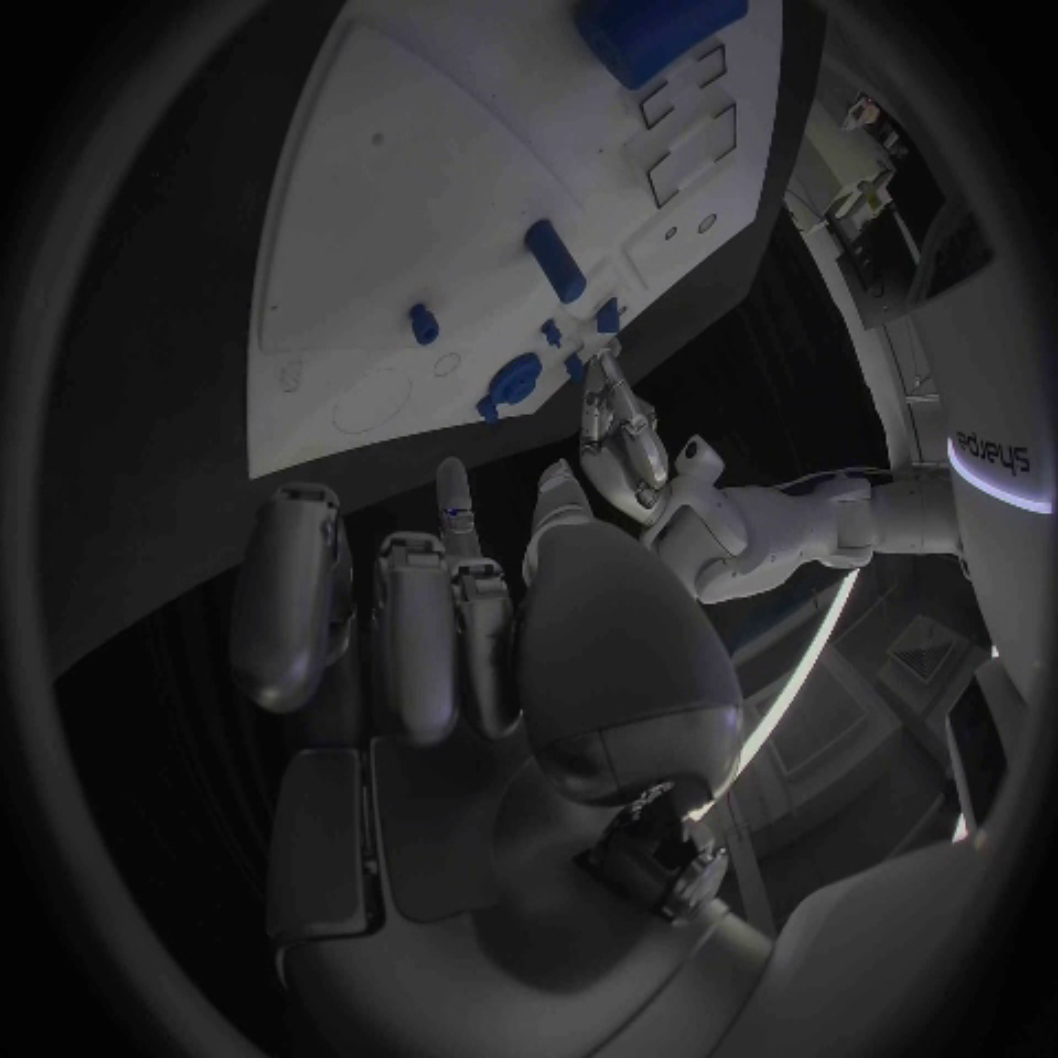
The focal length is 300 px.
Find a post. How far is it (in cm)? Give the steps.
Location: (512, 382)
Opposite edges: (479, 409), (539, 364)
Size in the image = sqrt((539 - 479)**2 + (409 - 364)**2) = 75 px
Physical size ~ 7.4 cm
Depth = focal length * physical size / size in the image = 300 * 7.4 / 75 = 29.6 cm
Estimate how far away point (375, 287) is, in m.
0.105
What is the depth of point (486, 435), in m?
0.428
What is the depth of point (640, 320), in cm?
35.9
